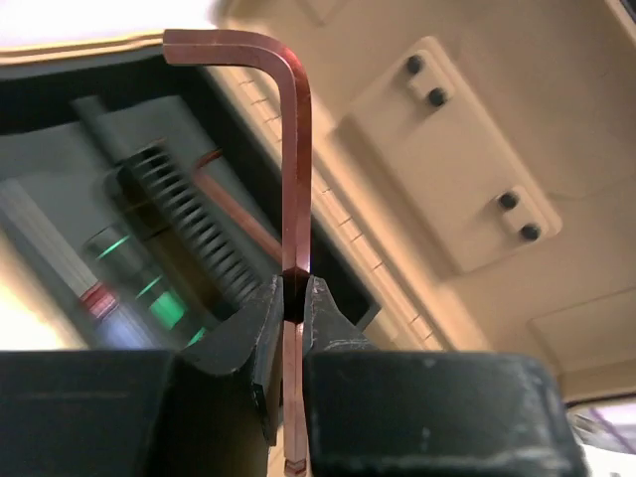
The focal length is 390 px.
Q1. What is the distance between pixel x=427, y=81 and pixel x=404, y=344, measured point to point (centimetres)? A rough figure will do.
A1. 22 cm

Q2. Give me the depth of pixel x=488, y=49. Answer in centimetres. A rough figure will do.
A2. 26 cm, roughly.

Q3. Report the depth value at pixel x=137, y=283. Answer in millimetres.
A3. Approximately 265 mm.

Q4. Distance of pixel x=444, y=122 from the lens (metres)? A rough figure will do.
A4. Its depth is about 0.29 m.

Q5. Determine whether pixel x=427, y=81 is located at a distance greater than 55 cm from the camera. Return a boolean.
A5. False

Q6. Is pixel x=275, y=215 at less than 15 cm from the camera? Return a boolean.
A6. False

